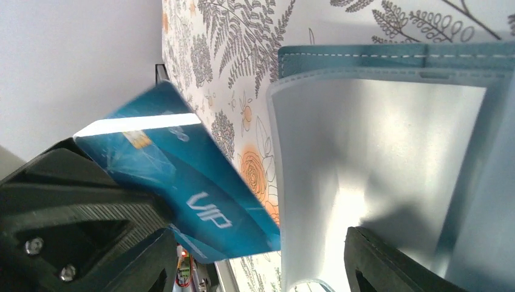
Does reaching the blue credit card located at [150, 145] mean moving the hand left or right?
left

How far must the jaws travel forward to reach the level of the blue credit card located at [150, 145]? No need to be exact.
0.01 m

